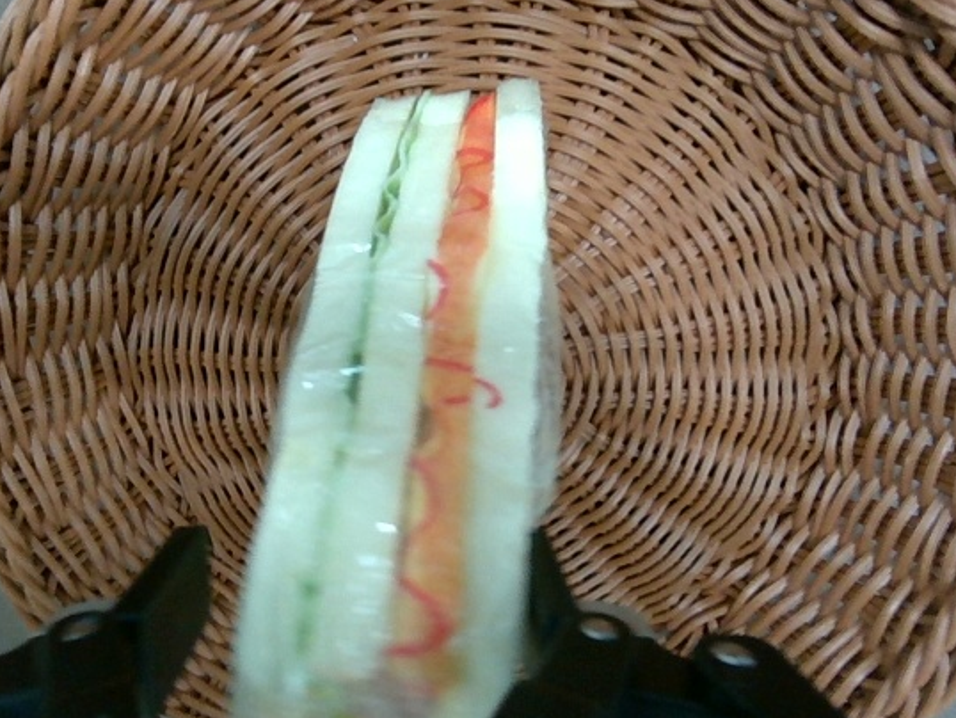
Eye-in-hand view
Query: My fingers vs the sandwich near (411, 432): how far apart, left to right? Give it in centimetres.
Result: right 1.1 cm
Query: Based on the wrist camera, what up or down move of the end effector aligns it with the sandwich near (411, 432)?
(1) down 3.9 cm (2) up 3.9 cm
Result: 2
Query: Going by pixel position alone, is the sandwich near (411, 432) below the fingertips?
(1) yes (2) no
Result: 2
